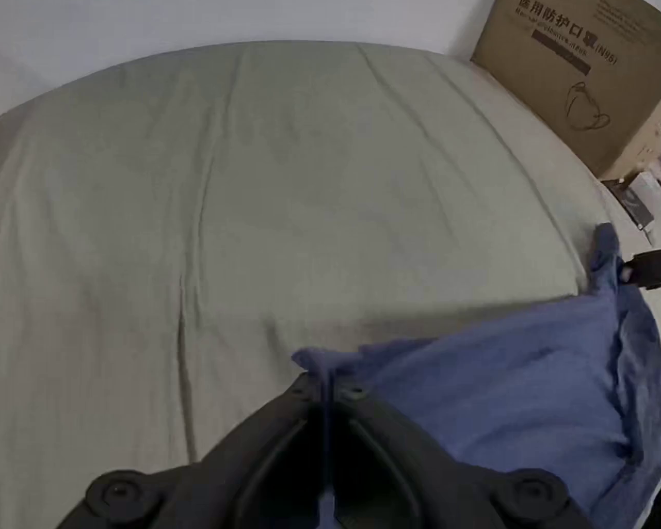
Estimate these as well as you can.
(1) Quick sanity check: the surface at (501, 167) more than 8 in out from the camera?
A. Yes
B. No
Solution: A. Yes
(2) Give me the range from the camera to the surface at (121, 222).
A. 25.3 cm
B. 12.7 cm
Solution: A. 25.3 cm
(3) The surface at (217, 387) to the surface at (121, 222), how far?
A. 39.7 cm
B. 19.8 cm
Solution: B. 19.8 cm
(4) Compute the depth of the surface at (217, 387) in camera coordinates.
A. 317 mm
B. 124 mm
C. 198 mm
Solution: C. 198 mm
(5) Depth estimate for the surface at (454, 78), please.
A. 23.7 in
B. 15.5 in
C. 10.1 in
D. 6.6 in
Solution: A. 23.7 in
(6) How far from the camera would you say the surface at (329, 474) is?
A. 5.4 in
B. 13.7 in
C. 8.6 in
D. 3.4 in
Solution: D. 3.4 in
